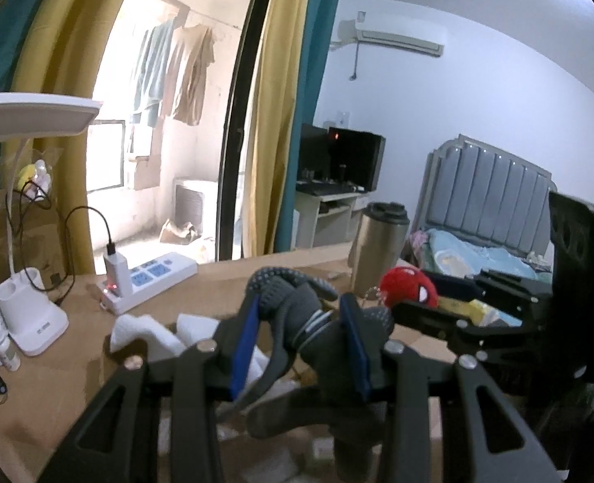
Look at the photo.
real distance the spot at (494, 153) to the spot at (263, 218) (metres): 2.00
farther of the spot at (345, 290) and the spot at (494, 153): spot at (494, 153)
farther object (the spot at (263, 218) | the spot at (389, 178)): spot at (389, 178)
